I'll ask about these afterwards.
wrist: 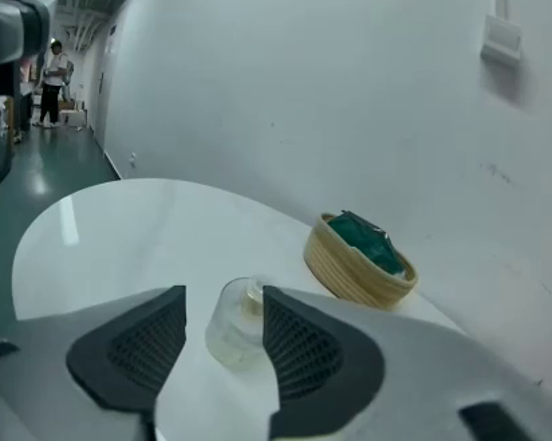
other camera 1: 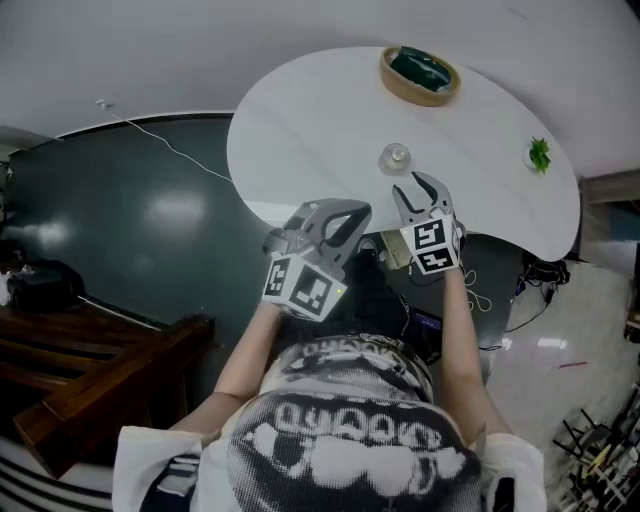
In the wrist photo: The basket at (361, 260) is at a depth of 35 cm.
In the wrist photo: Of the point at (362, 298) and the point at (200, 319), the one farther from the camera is the point at (362, 298).
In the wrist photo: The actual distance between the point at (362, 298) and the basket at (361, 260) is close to 7 cm.
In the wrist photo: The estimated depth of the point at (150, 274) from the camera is 25 cm.
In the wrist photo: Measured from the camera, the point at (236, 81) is 66 cm away.
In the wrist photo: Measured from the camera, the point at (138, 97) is 118 cm away.
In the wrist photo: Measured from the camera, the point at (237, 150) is 72 cm away.
